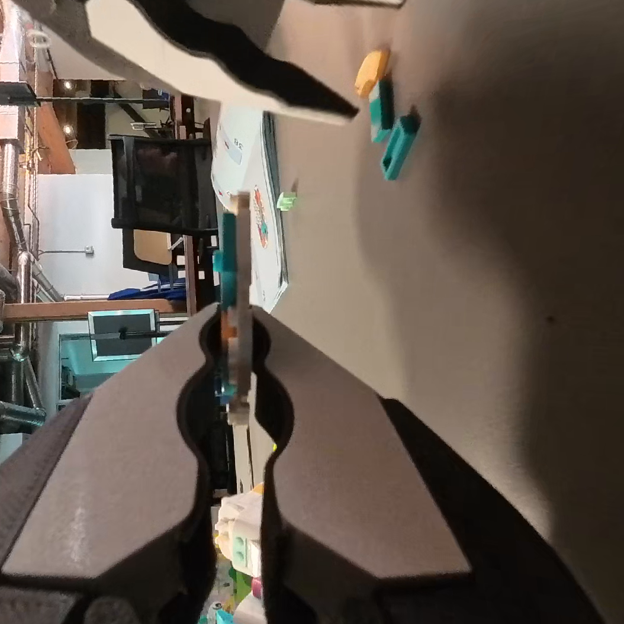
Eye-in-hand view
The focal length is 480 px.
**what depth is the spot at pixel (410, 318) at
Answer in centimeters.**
14.6 cm.

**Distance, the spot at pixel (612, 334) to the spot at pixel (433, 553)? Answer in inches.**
1.8 in.

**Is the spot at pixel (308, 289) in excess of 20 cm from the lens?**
Yes.

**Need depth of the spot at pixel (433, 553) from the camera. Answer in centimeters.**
6.8 cm.

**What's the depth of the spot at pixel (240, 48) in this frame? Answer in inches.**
6.6 in.

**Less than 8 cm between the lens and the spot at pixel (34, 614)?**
Yes.

